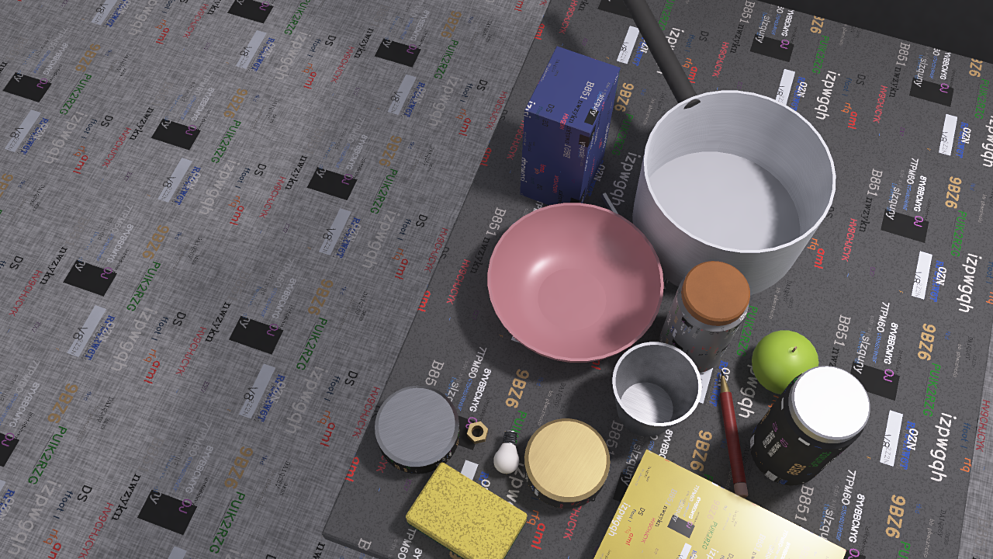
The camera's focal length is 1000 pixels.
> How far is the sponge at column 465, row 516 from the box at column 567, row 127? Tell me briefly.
Somewhere around 15.7 inches.
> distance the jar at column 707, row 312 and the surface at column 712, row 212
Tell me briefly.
The distance is about 9.3 inches.
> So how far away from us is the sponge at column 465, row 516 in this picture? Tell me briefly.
Approximately 38.1 inches.
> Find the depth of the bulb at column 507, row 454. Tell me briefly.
Depth: 39.2 inches.
